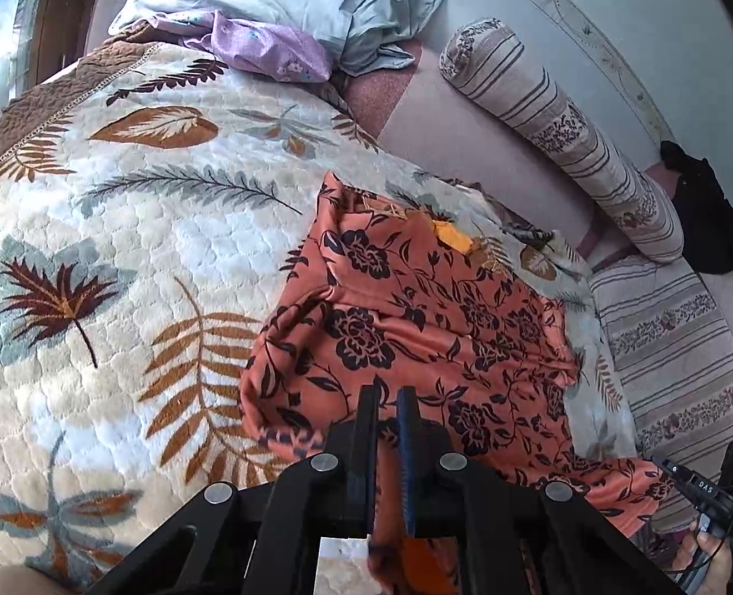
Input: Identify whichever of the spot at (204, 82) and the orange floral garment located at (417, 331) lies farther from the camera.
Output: spot at (204, 82)
